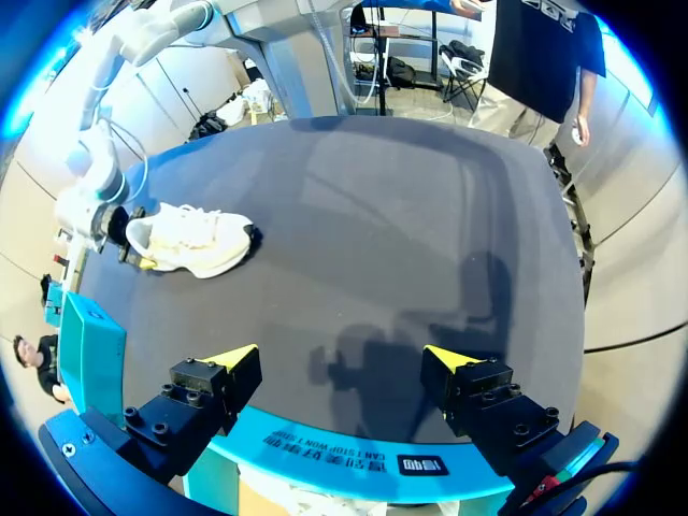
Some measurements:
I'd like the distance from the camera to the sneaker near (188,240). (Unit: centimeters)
~31.5 cm
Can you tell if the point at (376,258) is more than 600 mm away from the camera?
no
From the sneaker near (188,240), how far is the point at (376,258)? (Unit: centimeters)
~31.0 cm
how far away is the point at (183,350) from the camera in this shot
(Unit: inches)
~12.9 in
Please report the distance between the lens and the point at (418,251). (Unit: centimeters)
~33.4 cm
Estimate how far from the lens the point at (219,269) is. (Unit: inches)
~14.1 in
